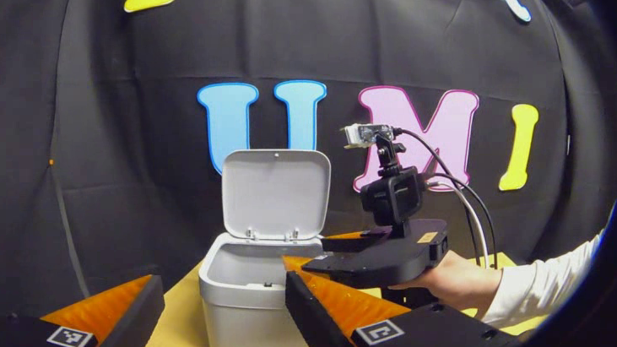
[INFO] pixel (41, 116) observed depth: 44.9 centimetres
[INFO] pixel (257, 318) depth (from camera): 39.6 centimetres
[INFO] pixel (207, 67) camera range: 61.6 centimetres
[INFO] distance pixel (70, 205) to pixel (257, 318): 66.2 centimetres
[INFO] pixel (401, 50) distance from viewpoint: 64.0 centimetres
[INFO] pixel (70, 205) camera distance: 56.8 centimetres
